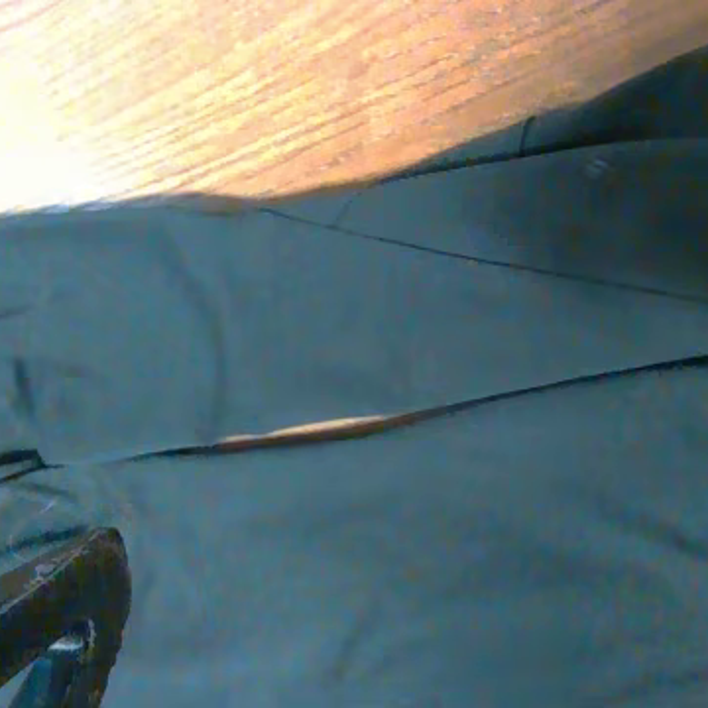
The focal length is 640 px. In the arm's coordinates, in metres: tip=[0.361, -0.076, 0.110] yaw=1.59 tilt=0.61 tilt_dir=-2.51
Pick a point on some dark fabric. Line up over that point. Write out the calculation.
Dark fabric: at (492, 557)
Spot straight below the gripper: (579, 480)
Offset right in the image ≈ -0.030 m
Offset up in the image ≈ -0.027 m
Image right, in the arm's axes = (cos(yaw), sin(yaw)) = (cos(1.59), sin(1.59)) = (-0.019, 1.000)
Image up, in the arm's axes = (-sin(yaw), cos(yaw)) = (-1.000, -0.019)
Move = offset right × image right + offset up × image up = -0.030 × (-0.019, 1.000) + (-0.027) × (-1.000, -0.019) = (0.028, -0.029) m
Target = tip + move = (0.361, -0.076) + (0.028, -0.029) = (0.389, -0.105) m
Distance to move = √(0.028² + (-0.029)²) = 0.040 m
Lined up before the move (within 0.02 m)? 0.040 ≥ 0.02, so no
